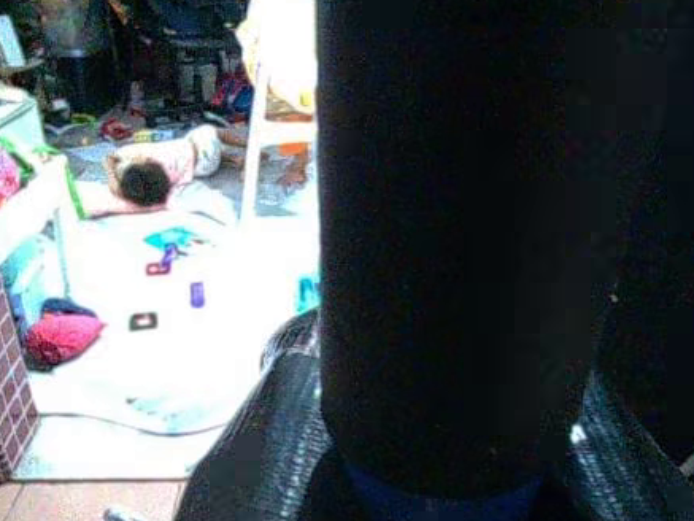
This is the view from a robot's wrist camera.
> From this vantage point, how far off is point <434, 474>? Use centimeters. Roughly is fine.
6 centimeters
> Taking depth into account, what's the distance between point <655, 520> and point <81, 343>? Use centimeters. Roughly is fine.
153 centimeters
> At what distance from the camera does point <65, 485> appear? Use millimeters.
1125 millimeters
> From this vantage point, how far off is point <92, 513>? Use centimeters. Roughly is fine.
107 centimeters
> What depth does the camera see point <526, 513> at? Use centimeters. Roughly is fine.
6 centimeters
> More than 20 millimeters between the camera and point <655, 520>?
yes
